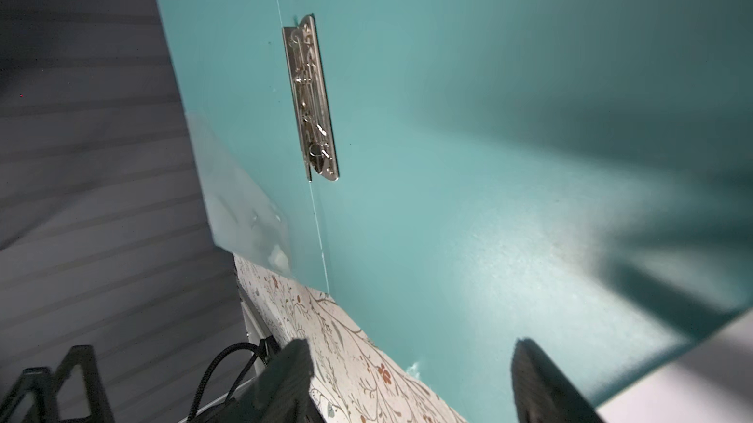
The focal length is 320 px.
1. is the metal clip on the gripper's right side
No.
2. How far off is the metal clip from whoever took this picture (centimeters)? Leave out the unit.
20.7
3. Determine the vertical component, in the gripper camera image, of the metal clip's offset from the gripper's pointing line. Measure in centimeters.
up by 3.9
